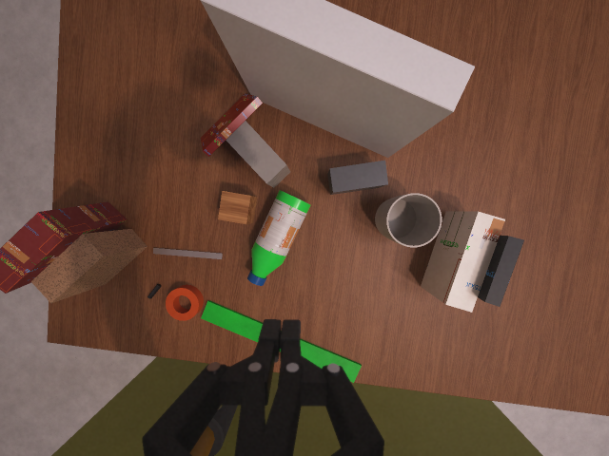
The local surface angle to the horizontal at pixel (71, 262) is 0 degrees.
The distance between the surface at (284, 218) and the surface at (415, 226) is 223 mm.
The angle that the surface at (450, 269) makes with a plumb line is 0 degrees.
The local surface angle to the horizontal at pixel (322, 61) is 90 degrees.
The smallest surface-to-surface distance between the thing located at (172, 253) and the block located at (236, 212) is 62 mm.
